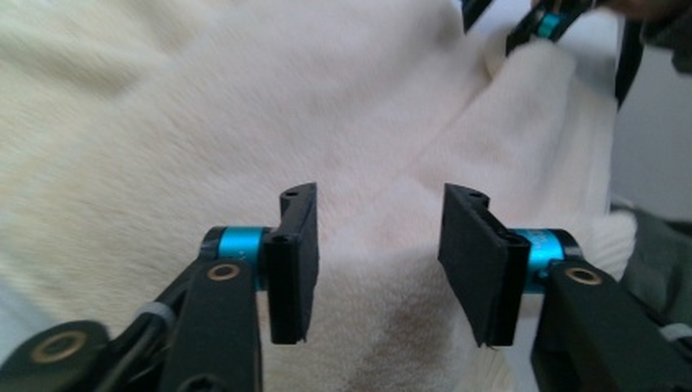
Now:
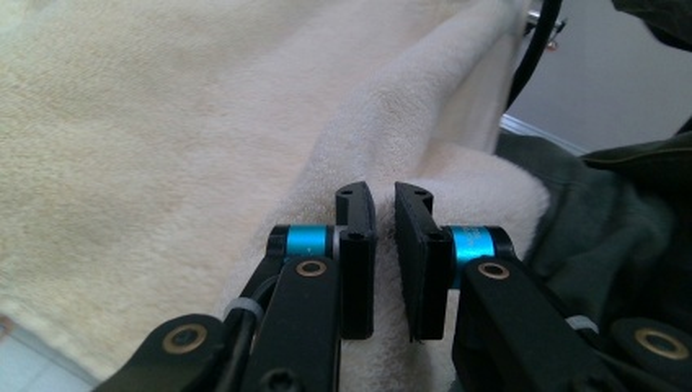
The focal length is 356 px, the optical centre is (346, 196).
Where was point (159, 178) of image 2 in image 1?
hidden
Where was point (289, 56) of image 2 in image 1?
[403, 102]
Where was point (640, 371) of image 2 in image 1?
on the gripper
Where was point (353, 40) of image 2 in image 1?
[462, 89]
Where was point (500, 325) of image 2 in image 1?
on the gripper
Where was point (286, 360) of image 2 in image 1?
on the gripper
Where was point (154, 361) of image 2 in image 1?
on the gripper
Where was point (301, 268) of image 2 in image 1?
on the gripper
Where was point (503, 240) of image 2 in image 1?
on the gripper
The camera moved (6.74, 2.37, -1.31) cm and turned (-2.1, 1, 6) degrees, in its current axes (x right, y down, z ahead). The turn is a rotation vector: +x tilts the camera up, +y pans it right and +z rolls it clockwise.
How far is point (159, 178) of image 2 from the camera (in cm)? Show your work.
Same point in image 1: hidden, so can't triangulate
Depth by eye ≈ 17.4 cm
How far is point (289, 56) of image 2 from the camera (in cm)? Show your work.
Same point in image 1: (403, 102)
Lens distortion: small
With the camera's turn undone = (403, 102) rotated by (2.1, -1, -6) degrees = (386, 83)
Disparity in x = 386 − 289 = 97 px
Pixels from centre = 386 − 346 = 40 px
Depth = (focal length × move right − pixels from centre × move ahead) ÷ disparity = (356 × 6.74 − 40 × (-1.31)) ÷ 97 = (2399.44 − (-52.4)) ÷ 97 = 2451.84 ÷ 97 = 25.3 cm
